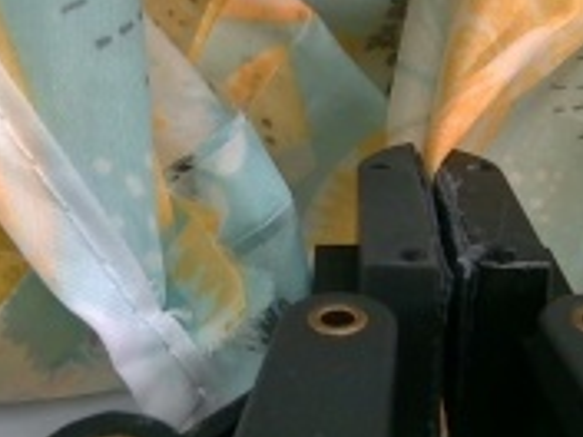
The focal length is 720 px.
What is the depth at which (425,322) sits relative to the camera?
0.260 feet

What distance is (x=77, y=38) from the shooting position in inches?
3.63

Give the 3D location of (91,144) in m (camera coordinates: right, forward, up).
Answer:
(-0.023, 0.086, 0.009)

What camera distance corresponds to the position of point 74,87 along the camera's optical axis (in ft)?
0.278

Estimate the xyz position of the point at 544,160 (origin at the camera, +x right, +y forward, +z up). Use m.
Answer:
(0.042, 0.115, 0.010)

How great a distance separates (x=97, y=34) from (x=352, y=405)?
60mm

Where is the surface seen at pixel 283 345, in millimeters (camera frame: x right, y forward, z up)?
(-1, 70, -12)

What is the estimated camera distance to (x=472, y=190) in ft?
0.314

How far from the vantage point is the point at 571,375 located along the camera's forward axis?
0.063 meters

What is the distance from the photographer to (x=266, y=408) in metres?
0.061

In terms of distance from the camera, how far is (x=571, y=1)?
0.105m

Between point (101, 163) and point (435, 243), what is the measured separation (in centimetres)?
4.1

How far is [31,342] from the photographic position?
4.85 inches

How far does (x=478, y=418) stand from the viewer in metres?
0.083

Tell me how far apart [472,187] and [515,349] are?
2.5 cm

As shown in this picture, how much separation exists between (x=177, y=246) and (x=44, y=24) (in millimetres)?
34
